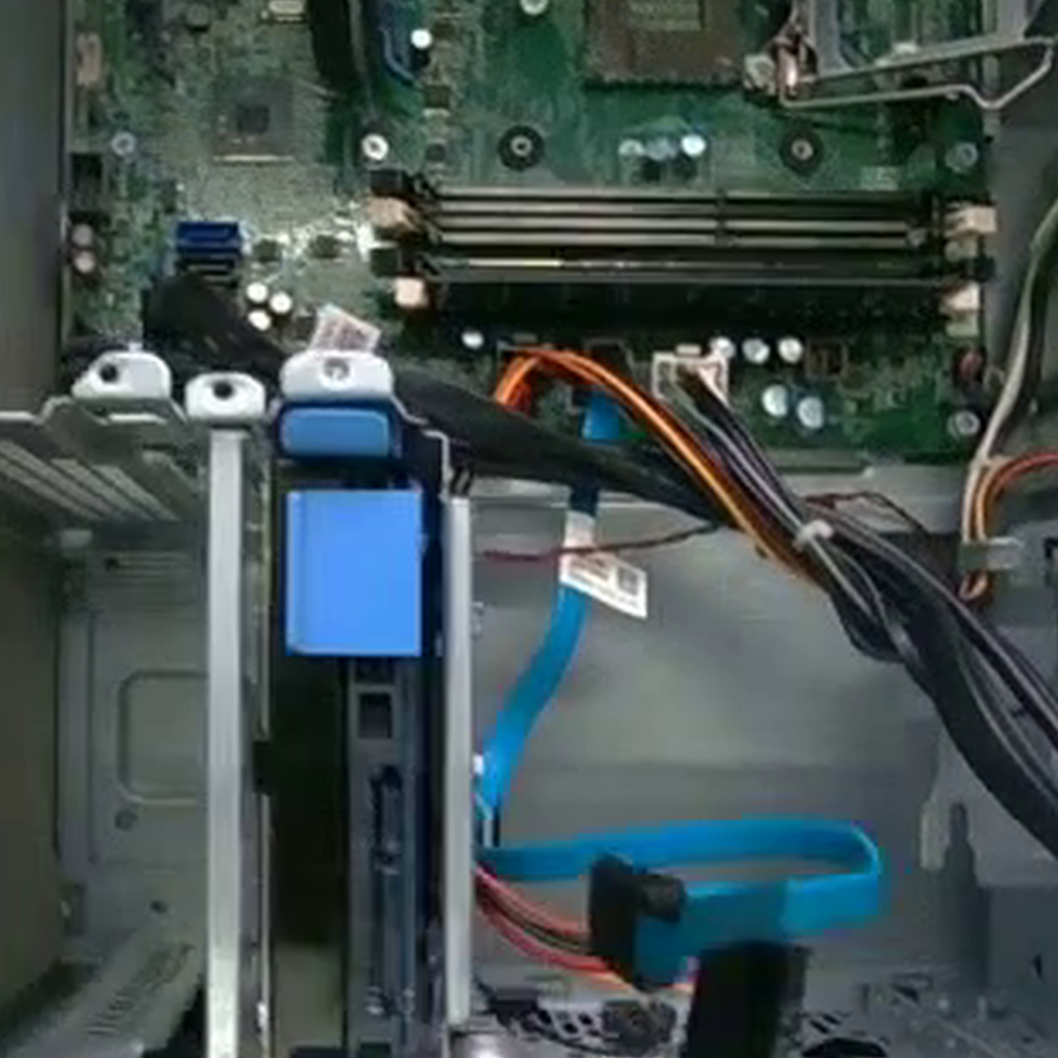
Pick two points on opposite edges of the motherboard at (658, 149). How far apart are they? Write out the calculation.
Real size: about 24.5 cm
Edges: (73, 149), (988, 149)
Apparent size = 988 - 73 = 915 px
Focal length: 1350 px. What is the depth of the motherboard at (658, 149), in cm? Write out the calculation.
Distance = focal length * real size / apparent size = 1350 * 24.5 / 915 = 36.1 cm
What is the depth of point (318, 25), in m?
0.309
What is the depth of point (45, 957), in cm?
33.5
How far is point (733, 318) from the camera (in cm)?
34.9
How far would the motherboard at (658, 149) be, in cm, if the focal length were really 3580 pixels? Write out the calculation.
Distance = focal length * real size / apparent size = 3580 * 24.5 / 915 = 95.9 cm
